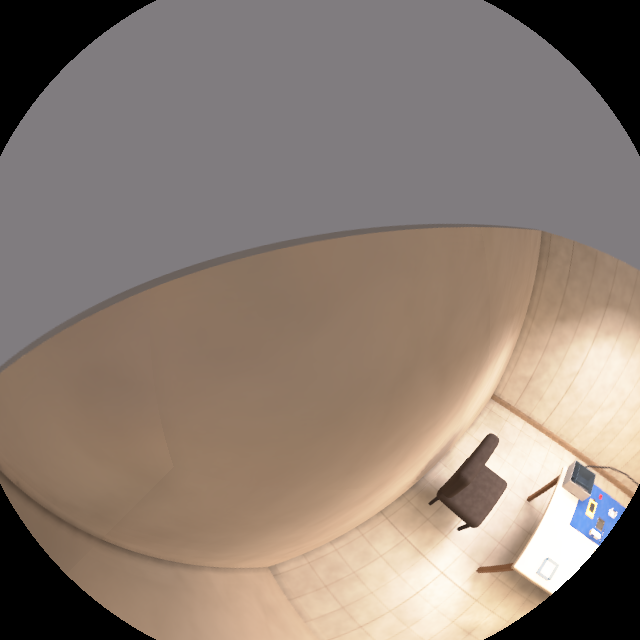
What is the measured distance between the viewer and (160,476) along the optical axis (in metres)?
0.209

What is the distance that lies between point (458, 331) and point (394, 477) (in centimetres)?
88.0

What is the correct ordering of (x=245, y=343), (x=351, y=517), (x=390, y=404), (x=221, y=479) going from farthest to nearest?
(x=351, y=517) → (x=390, y=404) → (x=221, y=479) → (x=245, y=343)

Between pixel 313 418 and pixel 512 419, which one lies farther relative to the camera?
pixel 512 419

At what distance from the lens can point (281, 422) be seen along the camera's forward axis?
0.286m

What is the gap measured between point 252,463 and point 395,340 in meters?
0.318

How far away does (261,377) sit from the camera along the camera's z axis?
241mm

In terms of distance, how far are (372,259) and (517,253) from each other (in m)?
1.013

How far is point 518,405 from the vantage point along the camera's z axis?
79.15 inches

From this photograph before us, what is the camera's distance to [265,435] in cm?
28.1

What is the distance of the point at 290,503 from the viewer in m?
0.431

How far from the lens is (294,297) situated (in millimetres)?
225

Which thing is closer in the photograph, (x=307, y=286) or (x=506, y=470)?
(x=307, y=286)

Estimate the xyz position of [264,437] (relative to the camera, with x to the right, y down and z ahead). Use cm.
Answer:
(-8.2, 17.4, 28.1)

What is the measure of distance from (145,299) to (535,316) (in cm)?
309.7

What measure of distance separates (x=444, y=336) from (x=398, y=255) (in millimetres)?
287

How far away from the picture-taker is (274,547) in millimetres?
643

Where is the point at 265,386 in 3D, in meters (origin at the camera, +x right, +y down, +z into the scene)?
(-0.066, 0.080, 0.248)

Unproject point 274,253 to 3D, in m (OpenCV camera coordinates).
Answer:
(-0.043, -0.063, 0.196)

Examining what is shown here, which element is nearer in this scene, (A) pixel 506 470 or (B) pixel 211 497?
(B) pixel 211 497

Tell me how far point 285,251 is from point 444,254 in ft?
0.985

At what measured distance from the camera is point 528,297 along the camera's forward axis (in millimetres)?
1495

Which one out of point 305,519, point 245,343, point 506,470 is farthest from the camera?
point 506,470
